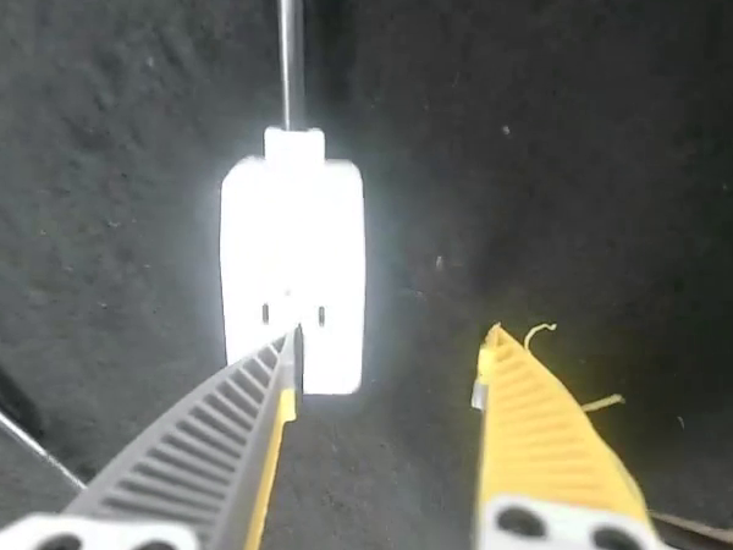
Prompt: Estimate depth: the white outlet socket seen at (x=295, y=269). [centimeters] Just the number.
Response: 11.8

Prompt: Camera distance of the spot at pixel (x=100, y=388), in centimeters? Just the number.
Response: 14.8

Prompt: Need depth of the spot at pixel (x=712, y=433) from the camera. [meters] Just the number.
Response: 0.158

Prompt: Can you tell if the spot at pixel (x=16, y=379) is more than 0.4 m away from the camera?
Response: no

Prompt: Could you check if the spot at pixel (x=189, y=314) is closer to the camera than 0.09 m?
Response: no

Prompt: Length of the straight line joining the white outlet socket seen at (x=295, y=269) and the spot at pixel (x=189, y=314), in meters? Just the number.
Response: 0.039

